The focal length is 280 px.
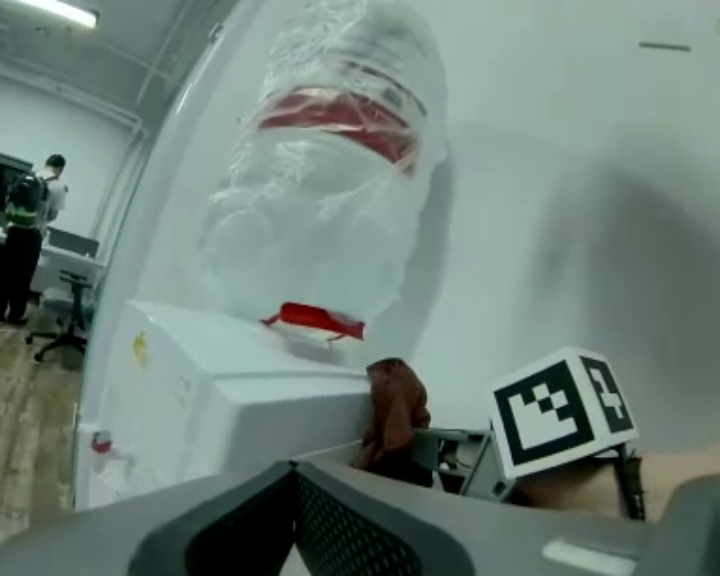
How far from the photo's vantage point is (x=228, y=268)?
247 mm

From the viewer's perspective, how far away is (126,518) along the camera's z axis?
4.3 cm

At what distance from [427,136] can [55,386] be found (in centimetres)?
206.8

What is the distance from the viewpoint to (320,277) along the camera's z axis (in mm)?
255

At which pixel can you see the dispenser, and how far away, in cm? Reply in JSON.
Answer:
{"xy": [198, 398], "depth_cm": 14.2}

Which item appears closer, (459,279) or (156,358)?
(156,358)

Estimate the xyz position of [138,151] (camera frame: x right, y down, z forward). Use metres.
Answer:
(-2.746, -1.902, 2.862)

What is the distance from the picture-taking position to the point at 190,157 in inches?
25.40

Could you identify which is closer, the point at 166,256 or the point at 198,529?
the point at 198,529

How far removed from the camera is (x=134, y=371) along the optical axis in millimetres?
200

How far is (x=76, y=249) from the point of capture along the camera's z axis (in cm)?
234.3

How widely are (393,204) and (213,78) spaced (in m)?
0.785

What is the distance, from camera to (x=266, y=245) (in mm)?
236

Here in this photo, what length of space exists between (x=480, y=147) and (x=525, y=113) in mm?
89

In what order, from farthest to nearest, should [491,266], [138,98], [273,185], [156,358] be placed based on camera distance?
[138,98]
[491,266]
[273,185]
[156,358]

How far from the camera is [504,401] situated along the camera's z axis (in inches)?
7.22

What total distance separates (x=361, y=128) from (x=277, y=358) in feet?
0.731

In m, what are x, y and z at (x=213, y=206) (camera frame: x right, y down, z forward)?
(-0.139, -0.084, 0.252)
